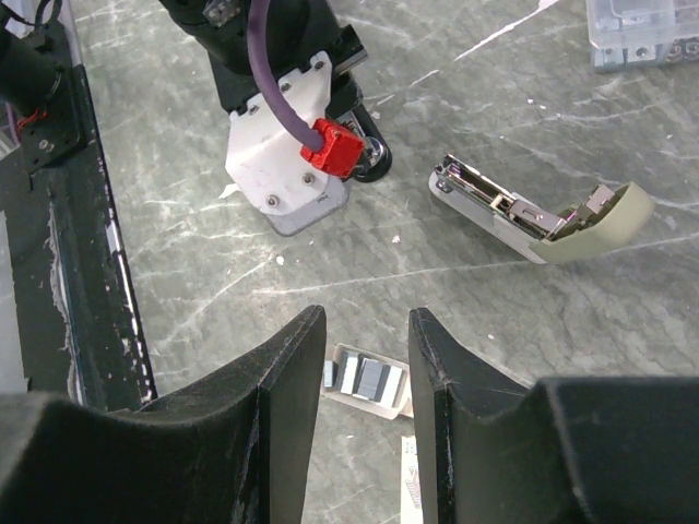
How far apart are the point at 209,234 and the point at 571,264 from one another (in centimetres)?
29.0

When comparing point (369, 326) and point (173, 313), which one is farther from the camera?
point (173, 313)

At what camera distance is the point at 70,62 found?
0.547 m

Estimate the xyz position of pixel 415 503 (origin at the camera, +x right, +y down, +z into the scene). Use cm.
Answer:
(4.2, 15.1, 29.3)

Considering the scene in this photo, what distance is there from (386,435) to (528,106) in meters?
0.258

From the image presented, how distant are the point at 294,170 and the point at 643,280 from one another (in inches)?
8.95

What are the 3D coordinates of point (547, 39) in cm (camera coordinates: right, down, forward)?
(15.5, -17.4, 35.6)

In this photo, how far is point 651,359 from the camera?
0.271 metres

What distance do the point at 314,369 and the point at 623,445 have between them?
105 mm

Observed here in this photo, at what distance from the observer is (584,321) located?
0.290 m

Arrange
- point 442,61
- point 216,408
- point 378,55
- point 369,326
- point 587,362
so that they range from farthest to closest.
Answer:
point 378,55 > point 442,61 > point 369,326 > point 587,362 > point 216,408

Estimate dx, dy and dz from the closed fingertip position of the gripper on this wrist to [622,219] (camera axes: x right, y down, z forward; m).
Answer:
(0.111, -0.036, 0.044)

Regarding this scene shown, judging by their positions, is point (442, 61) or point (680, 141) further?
point (442, 61)

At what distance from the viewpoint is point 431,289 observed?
1.087ft

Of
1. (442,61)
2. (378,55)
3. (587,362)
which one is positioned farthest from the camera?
(378,55)

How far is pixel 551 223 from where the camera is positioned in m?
0.265

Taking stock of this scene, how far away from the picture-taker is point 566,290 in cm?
29.9

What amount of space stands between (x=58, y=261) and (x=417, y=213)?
0.340m

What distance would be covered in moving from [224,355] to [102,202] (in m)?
0.213

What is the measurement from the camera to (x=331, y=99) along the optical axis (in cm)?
24.5

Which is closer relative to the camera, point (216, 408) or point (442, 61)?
point (216, 408)

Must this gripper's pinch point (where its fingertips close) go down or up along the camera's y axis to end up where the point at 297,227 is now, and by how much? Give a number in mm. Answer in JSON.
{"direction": "up", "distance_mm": 35}

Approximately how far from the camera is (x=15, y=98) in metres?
0.509

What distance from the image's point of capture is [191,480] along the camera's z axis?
0.182 feet

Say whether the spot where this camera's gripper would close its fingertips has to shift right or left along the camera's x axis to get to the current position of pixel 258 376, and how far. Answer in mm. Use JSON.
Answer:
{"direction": "left", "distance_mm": 23}

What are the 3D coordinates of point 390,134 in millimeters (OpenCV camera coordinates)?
(34, -103, 380)

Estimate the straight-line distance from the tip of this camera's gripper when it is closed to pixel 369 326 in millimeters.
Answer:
192
